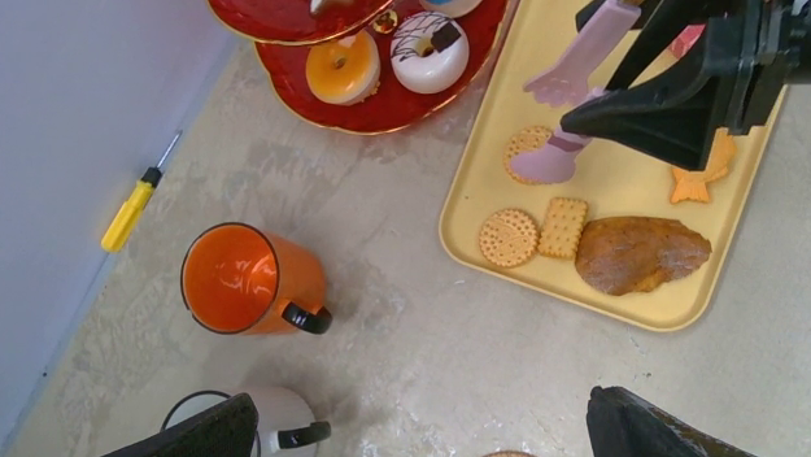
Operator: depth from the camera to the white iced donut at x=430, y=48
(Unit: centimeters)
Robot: Roughly 46 cm.
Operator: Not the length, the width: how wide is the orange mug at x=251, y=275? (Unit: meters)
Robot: Roughly 0.11 m.
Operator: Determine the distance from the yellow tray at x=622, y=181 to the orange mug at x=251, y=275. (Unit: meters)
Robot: Roughly 0.32 m.
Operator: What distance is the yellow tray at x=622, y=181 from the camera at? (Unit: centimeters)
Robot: Roughly 44 cm.
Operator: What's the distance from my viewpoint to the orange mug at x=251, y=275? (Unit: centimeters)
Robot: Roughly 49 cm.
